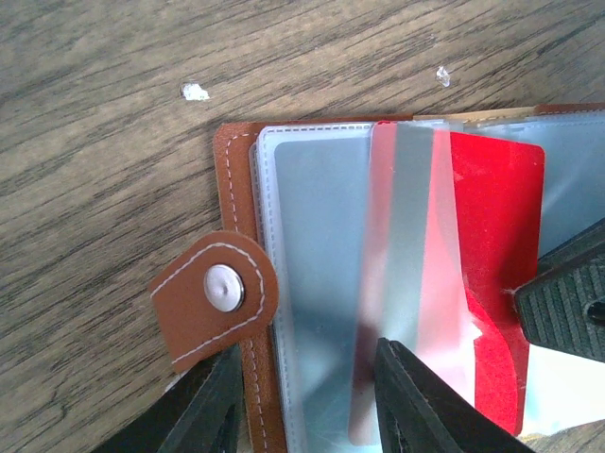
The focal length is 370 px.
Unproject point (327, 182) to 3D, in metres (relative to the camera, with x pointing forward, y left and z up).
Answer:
(0.093, -0.005, 0.012)

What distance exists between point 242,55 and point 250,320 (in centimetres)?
7.2

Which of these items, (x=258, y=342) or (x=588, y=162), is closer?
(x=258, y=342)

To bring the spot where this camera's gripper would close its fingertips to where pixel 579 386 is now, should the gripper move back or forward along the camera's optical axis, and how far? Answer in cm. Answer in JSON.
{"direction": "forward", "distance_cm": 1.9}

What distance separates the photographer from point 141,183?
0.310 feet

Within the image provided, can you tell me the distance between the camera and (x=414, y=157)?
0.317ft

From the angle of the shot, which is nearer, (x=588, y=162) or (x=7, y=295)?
(x=7, y=295)

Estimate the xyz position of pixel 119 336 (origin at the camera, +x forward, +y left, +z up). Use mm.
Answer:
(92, 47, -27)

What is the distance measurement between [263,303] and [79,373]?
53 mm

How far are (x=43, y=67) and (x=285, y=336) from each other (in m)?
0.089

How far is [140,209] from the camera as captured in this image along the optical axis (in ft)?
0.309

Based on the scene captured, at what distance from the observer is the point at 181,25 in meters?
0.098

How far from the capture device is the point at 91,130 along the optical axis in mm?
92

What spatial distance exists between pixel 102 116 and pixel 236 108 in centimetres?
3.4

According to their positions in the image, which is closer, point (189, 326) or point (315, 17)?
point (189, 326)

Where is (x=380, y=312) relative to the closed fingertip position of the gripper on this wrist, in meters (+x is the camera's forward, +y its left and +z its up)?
(0.000, -0.018, 0.013)

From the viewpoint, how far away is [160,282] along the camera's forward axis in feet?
0.273

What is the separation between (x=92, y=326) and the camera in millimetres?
91

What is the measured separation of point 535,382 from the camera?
0.107 meters

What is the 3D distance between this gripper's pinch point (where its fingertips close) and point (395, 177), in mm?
53

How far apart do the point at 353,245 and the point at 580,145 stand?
81 mm

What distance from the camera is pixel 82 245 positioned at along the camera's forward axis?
0.091m

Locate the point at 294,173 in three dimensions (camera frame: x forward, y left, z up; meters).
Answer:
(0.091, 0.003, 0.014)

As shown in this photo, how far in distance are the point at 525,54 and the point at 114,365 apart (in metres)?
0.157

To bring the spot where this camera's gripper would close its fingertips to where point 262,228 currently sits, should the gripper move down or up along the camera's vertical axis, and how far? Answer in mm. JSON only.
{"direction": "up", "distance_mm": 35}
